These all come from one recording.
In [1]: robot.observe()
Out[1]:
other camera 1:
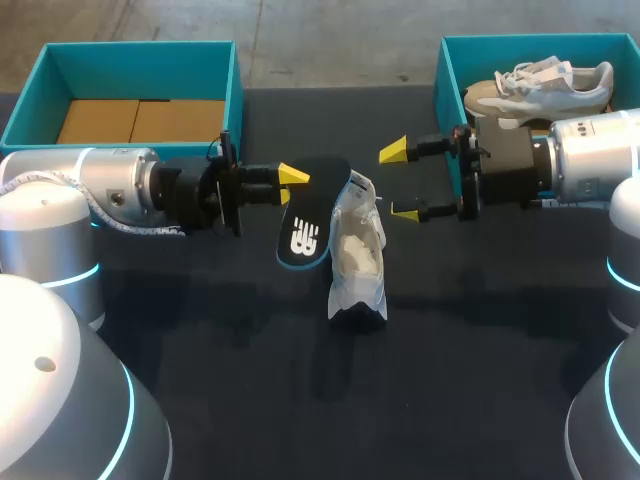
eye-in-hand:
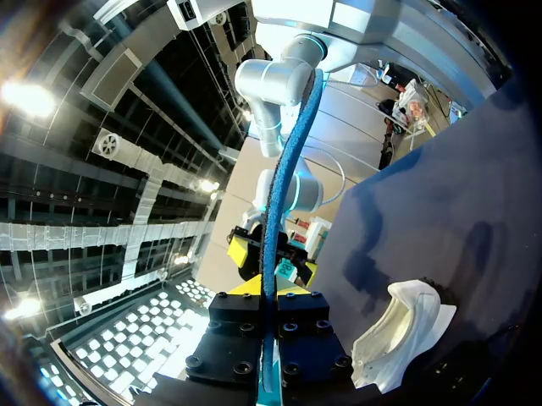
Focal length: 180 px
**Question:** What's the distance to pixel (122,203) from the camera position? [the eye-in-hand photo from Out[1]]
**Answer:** 3.98 metres.

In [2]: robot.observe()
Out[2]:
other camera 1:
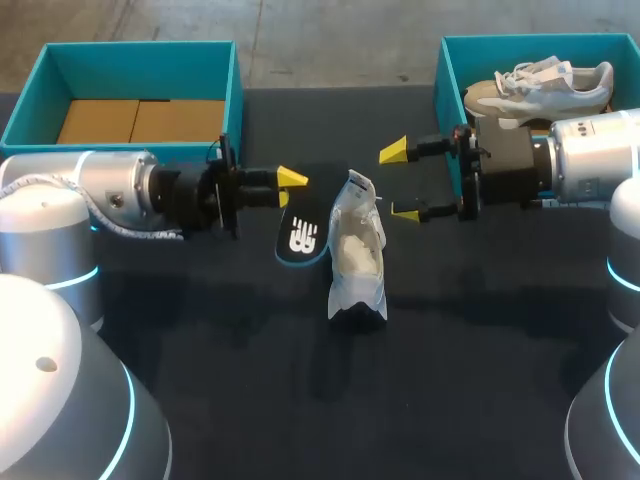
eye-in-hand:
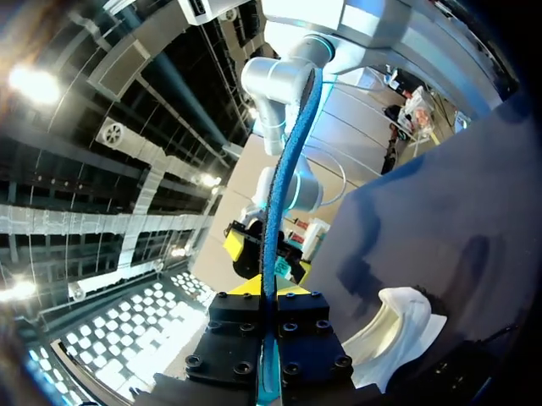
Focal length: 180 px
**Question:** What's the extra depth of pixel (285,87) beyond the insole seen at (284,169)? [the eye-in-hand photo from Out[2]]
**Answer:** 0.28 metres.

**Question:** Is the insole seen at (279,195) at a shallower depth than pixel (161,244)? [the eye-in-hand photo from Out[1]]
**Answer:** Yes.

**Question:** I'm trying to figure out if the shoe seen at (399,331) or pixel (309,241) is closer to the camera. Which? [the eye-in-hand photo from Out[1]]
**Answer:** The shoe seen at (399,331).

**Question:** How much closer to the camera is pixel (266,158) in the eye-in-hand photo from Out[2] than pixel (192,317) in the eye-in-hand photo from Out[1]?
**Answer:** 3.29 metres.

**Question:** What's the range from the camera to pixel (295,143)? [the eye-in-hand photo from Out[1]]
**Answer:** 0.09 metres.

